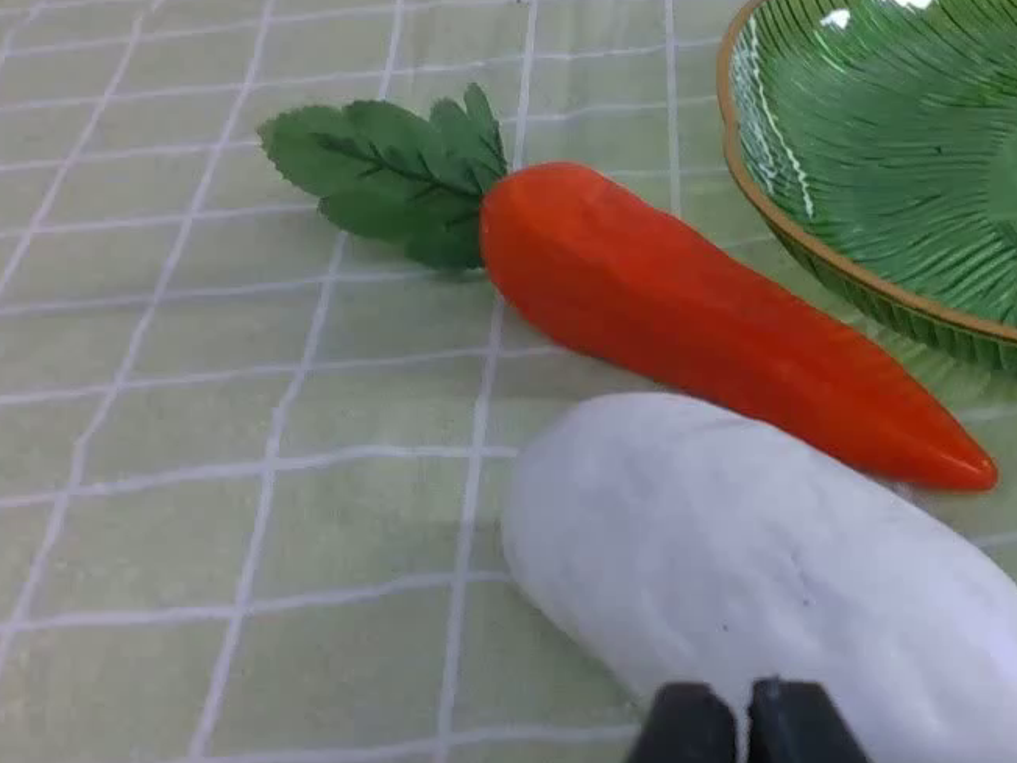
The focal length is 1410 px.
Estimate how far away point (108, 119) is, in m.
0.468
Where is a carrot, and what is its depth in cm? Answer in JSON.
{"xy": [602, 269], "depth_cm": 32.8}
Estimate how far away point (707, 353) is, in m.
0.319
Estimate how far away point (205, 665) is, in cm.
28.8
